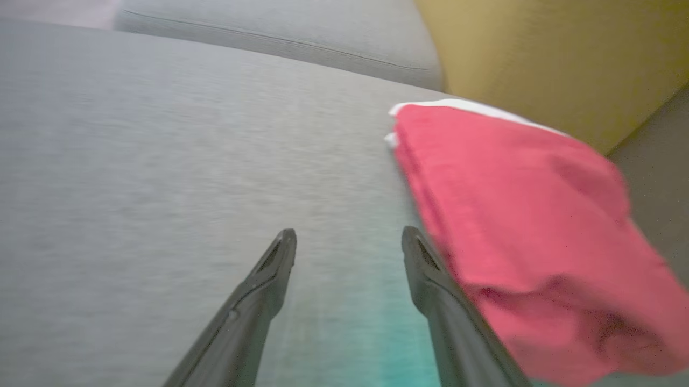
- What's the depth of pixel <626, 104> in this frame, in cm?
- 39.0 cm
- Quick one: pixel <603, 29> or pixel <359, 40>, which is farther out from the camera?
- Pixel <359, 40>
- Depth to pixel <395, 55>, please. (in cm)
- 44.3 cm
- Which is further off, pixel <58, 73> or pixel <631, 85>?
- Pixel <631, 85>
- How much distance separates the camera from pixel <542, 35>, in cm?
- 34.0 cm
- I'm wondering how far pixel <395, 55> is from pixel <359, 40>. (in cm)
- 6.4 cm
